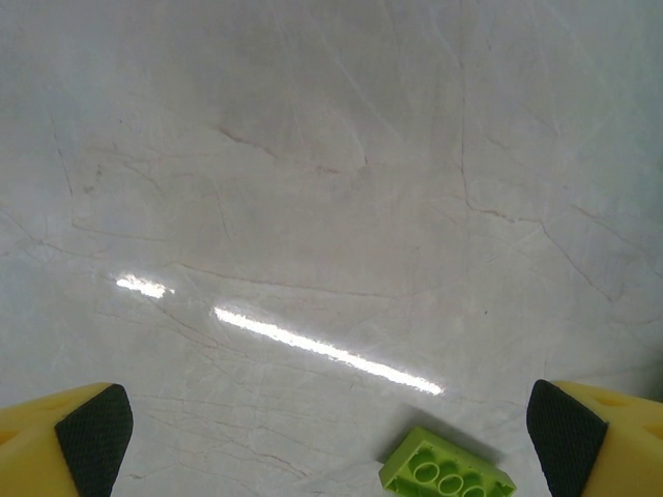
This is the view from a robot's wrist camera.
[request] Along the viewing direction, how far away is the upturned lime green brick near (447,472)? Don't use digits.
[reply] Nineteen centimetres.
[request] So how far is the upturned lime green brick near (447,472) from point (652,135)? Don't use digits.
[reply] Eighteen centimetres.
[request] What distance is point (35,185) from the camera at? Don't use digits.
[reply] Fourteen centimetres.
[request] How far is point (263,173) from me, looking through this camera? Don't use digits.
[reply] Fifteen centimetres.
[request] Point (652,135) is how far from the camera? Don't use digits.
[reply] Seventeen centimetres.
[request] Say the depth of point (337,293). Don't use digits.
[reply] Seventeen centimetres.
